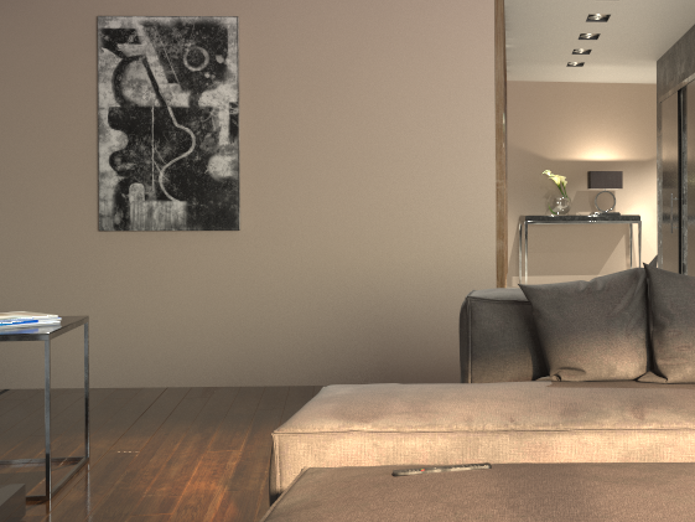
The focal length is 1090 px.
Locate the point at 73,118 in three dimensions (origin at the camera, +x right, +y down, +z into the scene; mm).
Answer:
(-1457, -781, 6314)

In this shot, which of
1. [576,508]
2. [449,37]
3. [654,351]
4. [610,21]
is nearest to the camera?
[576,508]

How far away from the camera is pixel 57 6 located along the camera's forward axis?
6.30m

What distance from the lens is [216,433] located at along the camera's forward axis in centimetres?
500

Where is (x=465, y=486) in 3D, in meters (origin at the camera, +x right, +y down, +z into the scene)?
(0.23, 0.44, 2.14)

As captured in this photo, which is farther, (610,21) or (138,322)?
(610,21)

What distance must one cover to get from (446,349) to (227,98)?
1.82 metres

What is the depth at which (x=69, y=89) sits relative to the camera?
6309 mm

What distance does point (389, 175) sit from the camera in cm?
607

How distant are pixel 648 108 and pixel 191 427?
30.8 feet

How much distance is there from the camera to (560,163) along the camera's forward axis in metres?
13.1

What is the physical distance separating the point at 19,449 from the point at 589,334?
2559 millimetres

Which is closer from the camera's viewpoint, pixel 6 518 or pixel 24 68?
pixel 6 518

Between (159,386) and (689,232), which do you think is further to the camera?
(689,232)

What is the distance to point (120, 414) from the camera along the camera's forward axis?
5.53 meters

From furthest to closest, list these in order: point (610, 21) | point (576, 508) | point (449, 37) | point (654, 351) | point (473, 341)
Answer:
1. point (610, 21)
2. point (449, 37)
3. point (473, 341)
4. point (654, 351)
5. point (576, 508)

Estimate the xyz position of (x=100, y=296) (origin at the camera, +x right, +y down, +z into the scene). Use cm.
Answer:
(-131, 19, 634)

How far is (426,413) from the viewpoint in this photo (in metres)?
3.11

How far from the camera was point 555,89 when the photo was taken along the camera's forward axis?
1304 centimetres

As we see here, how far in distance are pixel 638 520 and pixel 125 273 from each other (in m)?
4.77

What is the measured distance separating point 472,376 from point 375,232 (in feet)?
8.04

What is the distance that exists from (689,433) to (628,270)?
78 centimetres

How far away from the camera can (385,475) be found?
2361 millimetres
